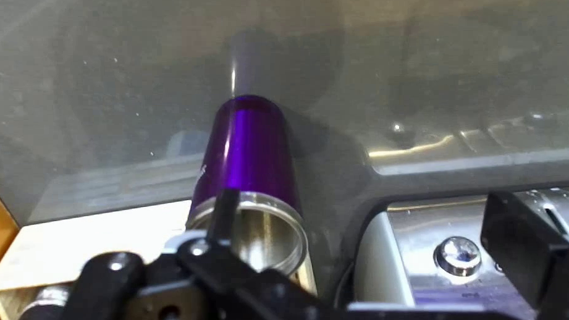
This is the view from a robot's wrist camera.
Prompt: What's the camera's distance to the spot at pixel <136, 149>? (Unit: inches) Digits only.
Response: 17.3

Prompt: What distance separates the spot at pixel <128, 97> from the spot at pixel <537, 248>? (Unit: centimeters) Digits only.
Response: 36.0

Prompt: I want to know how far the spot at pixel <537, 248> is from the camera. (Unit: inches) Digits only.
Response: 5.1

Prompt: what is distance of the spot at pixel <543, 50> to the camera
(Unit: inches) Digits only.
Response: 15.4

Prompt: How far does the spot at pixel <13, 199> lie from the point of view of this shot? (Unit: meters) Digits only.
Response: 0.473

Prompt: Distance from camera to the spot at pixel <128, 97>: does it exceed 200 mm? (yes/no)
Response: yes

